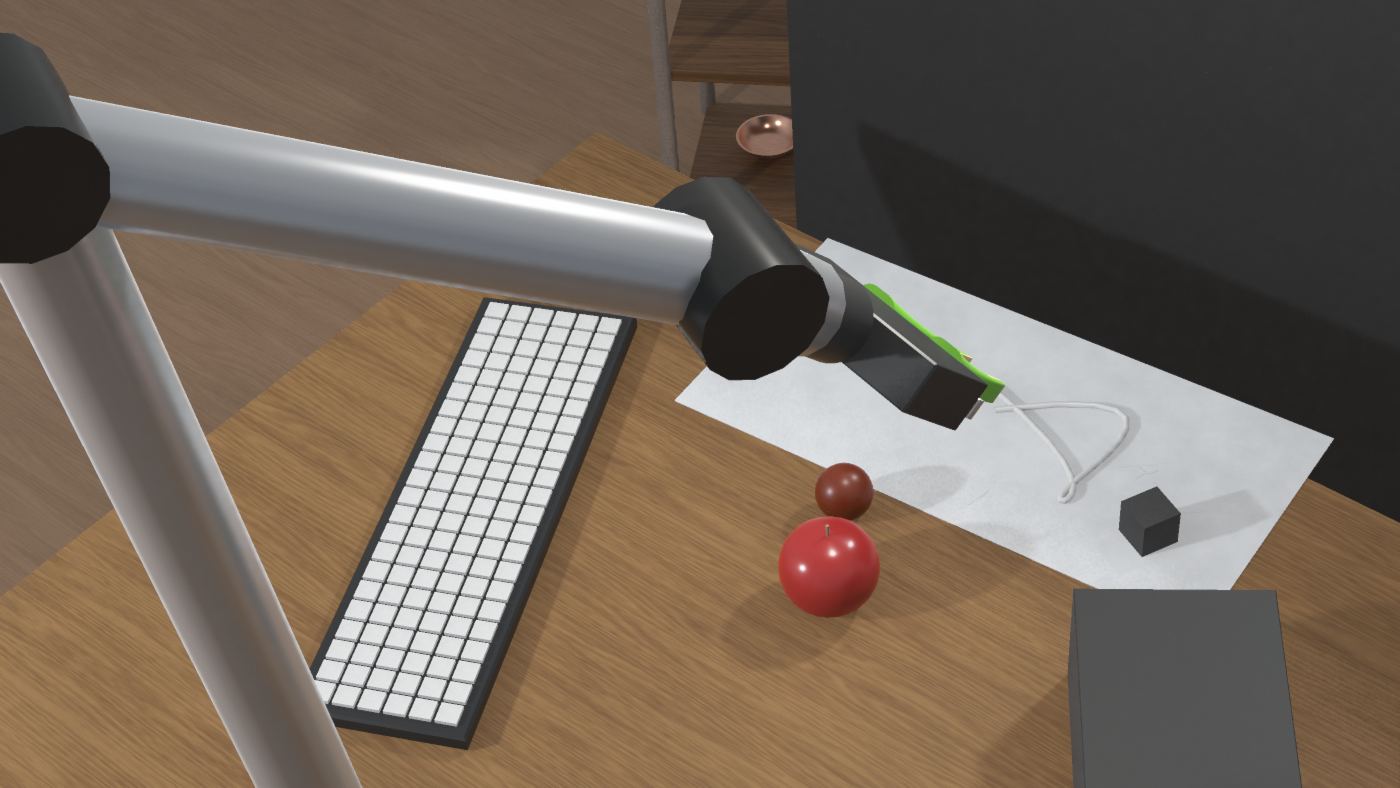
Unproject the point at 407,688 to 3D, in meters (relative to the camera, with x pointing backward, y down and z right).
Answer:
(-1.737, 0.206, -0.204)

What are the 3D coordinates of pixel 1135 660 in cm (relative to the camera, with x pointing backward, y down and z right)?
(-162.0, 17.4, 28.4)

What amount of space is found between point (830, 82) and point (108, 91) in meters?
1.343

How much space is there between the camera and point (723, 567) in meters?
1.821

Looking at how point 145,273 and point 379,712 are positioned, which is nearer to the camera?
point 379,712

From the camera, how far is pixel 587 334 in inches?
78.08

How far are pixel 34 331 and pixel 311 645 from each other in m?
0.751

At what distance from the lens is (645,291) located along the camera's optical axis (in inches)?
44.49

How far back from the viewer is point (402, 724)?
171.9cm

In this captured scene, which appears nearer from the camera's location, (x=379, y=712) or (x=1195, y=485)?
(x=379, y=712)

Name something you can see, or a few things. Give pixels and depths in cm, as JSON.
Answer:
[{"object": "block", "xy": [1149, 521], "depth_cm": 178.6}, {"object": "keyboard", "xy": [470, 523], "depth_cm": 184.5}]

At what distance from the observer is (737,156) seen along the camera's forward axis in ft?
10.369

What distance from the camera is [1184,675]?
5.277 feet

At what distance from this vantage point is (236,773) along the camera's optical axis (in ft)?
5.626

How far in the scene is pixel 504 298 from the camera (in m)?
2.045

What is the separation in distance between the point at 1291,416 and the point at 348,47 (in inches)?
63.57

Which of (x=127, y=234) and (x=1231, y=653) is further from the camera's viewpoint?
(x=127, y=234)

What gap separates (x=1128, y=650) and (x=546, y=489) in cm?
47.2
